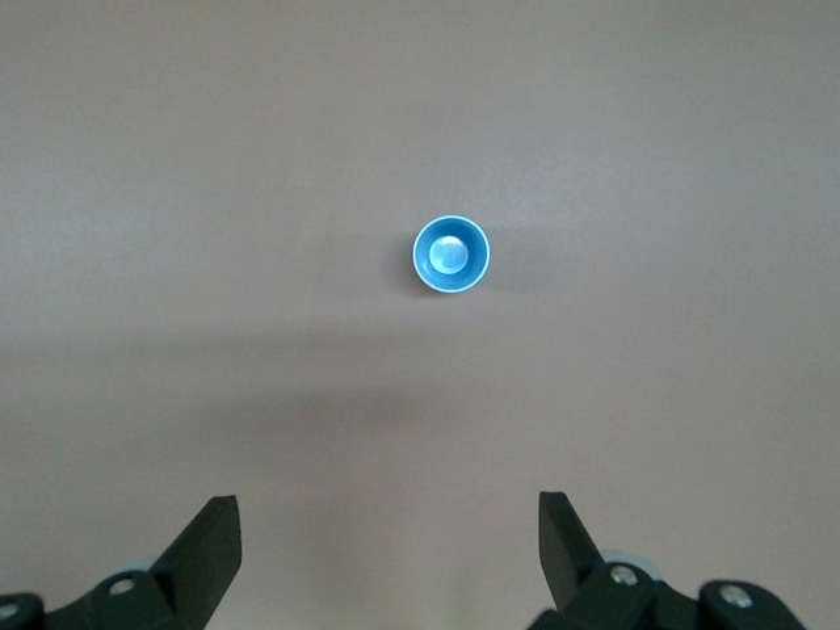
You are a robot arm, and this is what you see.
The light-blue cup width (cm)? Round it. 9
From where this photo was taken, how far away is the light-blue cup (cm)? Round it. 62
